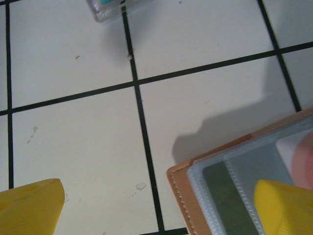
From the camera's point of view, which is nearer: the table at (73, 137) or the spot at (304, 160)? Answer: The spot at (304, 160).
depth from camera for the spot at (193, 171)
A rough figure will do. Answer: Approximately 113 mm.
Give the depth of the spot at (94, 180) relative to the camera. A rough figure will do. Answer: Approximately 129 mm.
Now find how far the spot at (94, 180) is from the table at (73, 137). A rough figure will do. Answer: Approximately 34 mm.
Say which is more distant from the camera: the spot at (296, 35) or the spot at (71, 20). Answer: The spot at (71, 20).
Report the depth value at the spot at (35, 87). A rough figure will do. Answer: Approximately 148 mm.
